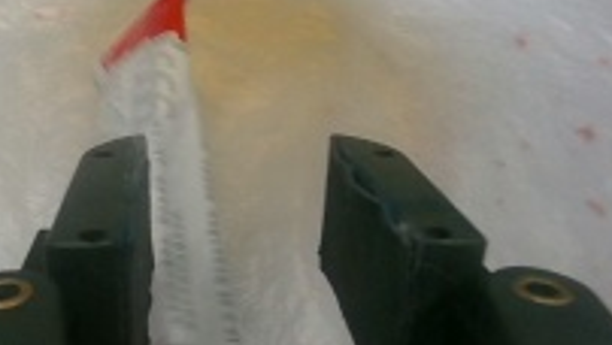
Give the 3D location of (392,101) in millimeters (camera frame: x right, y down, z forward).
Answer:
(22, -19, 185)

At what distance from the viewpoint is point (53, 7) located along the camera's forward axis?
6.90 inches

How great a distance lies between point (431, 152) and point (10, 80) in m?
0.11

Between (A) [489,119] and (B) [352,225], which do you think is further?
(A) [489,119]

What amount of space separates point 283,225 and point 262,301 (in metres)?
0.02

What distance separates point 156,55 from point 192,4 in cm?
3.9

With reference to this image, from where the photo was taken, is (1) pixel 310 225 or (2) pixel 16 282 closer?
(2) pixel 16 282

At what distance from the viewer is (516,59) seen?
0.21 m

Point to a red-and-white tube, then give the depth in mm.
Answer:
(177,313), 97 mm

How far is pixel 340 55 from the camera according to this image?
19.2 cm

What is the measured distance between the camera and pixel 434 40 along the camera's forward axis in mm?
207

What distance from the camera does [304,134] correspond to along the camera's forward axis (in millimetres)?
167

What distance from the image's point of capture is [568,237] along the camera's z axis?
0.17 m

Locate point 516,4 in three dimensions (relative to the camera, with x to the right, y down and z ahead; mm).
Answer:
(66, -53, 231)

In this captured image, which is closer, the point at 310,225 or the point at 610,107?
the point at 310,225

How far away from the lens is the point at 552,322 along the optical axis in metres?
0.07

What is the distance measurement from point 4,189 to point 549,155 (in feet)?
0.45

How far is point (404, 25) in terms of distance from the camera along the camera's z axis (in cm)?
20.9
